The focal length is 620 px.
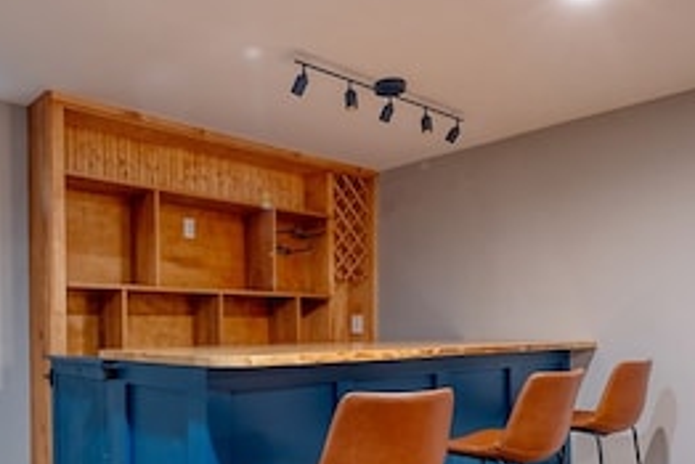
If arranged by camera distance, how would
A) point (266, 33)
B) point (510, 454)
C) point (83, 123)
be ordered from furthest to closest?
point (83, 123)
point (266, 33)
point (510, 454)

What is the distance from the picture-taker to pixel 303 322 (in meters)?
4.25

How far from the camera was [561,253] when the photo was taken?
365 centimetres

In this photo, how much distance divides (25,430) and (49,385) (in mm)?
323

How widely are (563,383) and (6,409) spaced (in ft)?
8.07

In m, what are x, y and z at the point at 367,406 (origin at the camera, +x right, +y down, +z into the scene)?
(0.04, 0.44, 1.50)

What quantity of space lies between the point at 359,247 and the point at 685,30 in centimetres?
234

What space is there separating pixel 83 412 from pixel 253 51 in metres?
1.64

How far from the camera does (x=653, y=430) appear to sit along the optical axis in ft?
10.5

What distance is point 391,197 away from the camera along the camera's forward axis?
4.54m

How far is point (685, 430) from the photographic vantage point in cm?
311

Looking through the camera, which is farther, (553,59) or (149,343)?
(149,343)

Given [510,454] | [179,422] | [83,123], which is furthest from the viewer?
[83,123]

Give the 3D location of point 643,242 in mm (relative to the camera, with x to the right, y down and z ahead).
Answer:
(1453, 99, 3385)

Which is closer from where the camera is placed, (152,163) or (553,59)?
(553,59)

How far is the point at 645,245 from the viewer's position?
338 cm

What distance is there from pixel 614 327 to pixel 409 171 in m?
1.68

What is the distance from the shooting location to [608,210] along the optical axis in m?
3.51

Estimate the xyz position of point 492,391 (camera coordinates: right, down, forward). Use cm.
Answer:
(64, 75, 287)

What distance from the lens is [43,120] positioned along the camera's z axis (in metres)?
2.91

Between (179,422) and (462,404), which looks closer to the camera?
(179,422)

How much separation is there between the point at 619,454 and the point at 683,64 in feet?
6.10

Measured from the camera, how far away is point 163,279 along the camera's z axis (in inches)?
140
